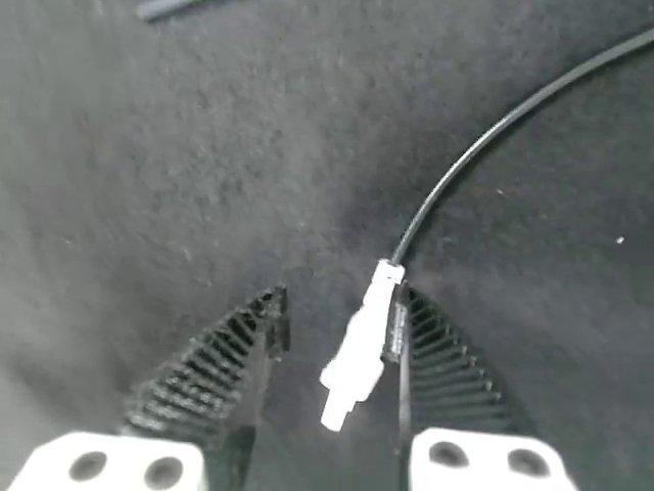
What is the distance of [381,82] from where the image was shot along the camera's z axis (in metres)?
0.12

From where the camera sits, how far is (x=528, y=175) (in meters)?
0.12

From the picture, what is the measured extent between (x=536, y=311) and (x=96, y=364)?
15.9cm

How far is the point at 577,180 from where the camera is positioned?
120mm

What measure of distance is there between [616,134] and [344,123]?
68 millimetres

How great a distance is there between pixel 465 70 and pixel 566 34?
23 mm

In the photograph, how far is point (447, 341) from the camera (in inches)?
4.15

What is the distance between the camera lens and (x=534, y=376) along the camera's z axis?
0.469 feet

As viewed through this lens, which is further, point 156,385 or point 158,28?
point 158,28

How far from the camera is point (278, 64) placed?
126 mm

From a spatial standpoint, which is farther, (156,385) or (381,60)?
(381,60)

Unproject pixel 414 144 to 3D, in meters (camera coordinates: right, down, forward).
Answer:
(0.025, -0.025, 0.126)

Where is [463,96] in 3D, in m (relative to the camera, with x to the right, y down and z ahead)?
(0.036, -0.036, 0.119)

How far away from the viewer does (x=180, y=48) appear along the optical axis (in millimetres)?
130

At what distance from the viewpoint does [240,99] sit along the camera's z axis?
0.432ft

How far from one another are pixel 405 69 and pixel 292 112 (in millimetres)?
32

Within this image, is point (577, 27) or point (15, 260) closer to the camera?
point (577, 27)
